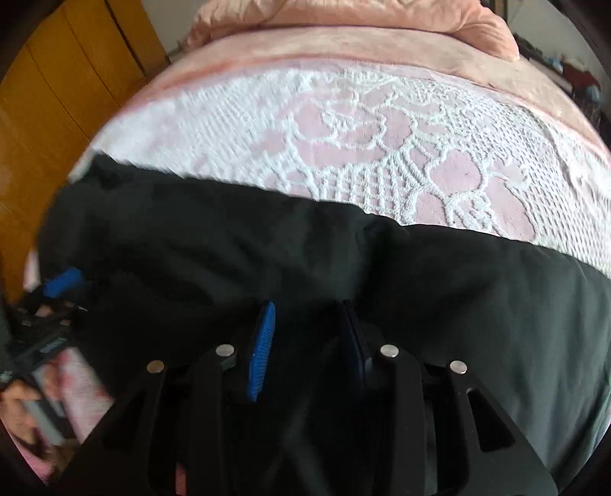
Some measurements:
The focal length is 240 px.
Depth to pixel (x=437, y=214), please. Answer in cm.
17.6 cm.

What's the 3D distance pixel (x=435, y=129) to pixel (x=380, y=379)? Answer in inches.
10.5 in.

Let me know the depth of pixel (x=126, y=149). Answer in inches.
12.7 in.

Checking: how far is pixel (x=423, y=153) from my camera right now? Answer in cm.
20.3 cm.

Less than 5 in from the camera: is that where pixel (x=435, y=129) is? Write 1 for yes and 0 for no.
0

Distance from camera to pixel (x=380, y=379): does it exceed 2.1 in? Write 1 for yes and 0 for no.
1

